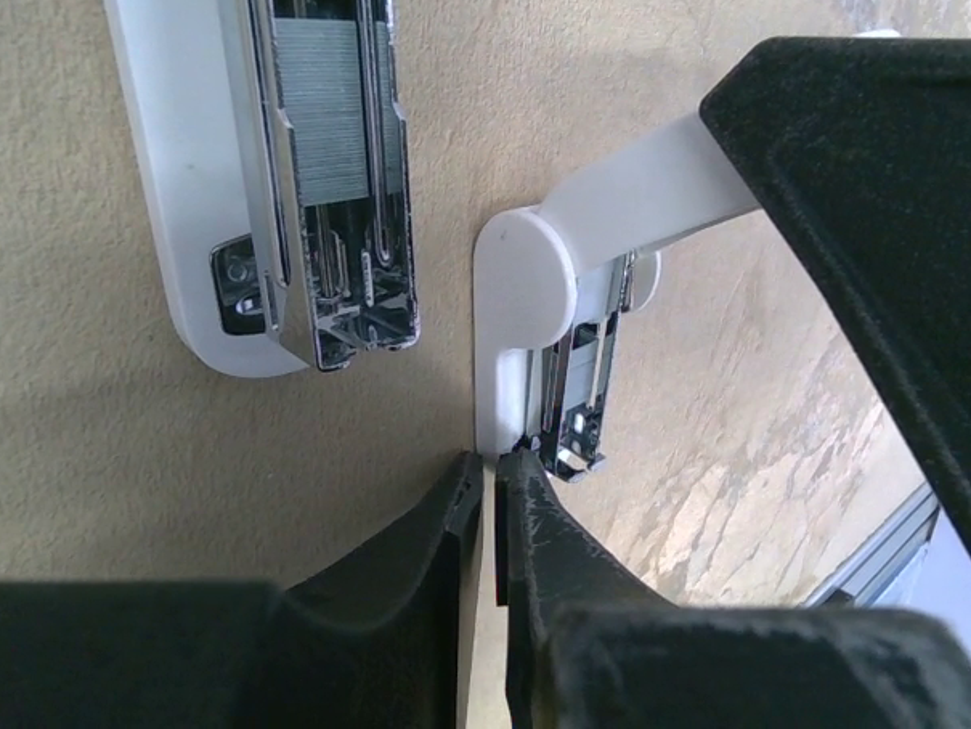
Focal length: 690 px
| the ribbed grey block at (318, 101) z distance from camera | 76 millimetres |
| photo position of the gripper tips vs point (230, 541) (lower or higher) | higher |
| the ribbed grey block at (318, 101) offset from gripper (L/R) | 16 millimetres left |
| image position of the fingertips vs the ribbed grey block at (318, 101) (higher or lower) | lower |
